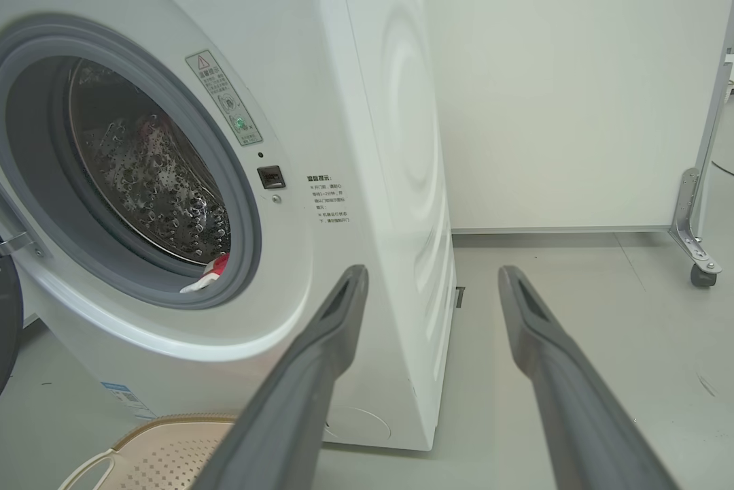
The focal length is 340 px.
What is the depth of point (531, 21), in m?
0.676
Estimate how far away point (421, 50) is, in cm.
49.7
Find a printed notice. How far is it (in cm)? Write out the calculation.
Pixel: (327, 191)
Edges: (323, 175), (335, 223)
Size in the image = √((335 - 323)² + (223 - 175)²) = 49 px
Physical size ≈ 4.2 cm
Depth = focal length × physical size / size in the image = 340 × 4.2 / 49 = 29.1 cm
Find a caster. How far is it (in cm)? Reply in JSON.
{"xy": [702, 280], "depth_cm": 74.3}
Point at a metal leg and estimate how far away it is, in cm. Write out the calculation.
Pixel: (681, 226)
Edges: (680, 184), (703, 285)
Size in the image = √((703 - 680)² + (285 - 184)²) = 104 px
Physical size ≈ 25.2 cm
Depth = focal length × physical size / size in the image = 340 × 25.2 / 104 = 82.4 cm
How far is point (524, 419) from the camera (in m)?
0.564
